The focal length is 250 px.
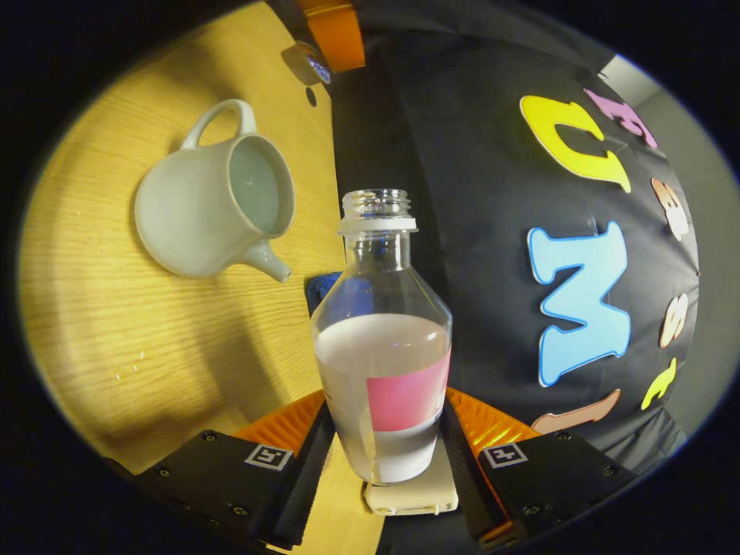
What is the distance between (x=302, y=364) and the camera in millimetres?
257

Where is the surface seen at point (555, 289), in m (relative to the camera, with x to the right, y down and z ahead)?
(0.355, 0.023, 0.370)

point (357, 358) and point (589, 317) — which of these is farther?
point (589, 317)

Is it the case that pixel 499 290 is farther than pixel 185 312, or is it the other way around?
pixel 499 290

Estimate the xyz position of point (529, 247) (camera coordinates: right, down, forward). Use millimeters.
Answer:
(288, -65, 373)

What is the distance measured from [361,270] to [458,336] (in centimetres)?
37.3

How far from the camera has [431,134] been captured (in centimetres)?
39.1

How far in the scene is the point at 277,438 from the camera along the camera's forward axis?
7.7 cm

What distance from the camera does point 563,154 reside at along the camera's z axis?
33.3 centimetres

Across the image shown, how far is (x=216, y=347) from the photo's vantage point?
0.482 ft

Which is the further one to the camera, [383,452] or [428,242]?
[428,242]

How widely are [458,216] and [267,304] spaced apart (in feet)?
1.113

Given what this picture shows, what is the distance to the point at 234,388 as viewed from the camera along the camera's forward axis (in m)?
0.150

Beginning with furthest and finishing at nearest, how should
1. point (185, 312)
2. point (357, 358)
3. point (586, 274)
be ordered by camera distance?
point (586, 274)
point (185, 312)
point (357, 358)

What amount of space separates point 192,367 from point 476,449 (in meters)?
0.170

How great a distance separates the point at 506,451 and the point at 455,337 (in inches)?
14.72

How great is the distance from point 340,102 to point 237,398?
60.3cm

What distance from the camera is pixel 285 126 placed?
287 mm

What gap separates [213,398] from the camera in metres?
0.126

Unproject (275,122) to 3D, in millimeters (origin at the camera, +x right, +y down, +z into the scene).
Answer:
(-138, -249, 259)

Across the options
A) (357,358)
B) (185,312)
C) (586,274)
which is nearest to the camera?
(357,358)

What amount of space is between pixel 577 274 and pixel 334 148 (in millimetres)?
581

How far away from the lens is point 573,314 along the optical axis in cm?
36.5
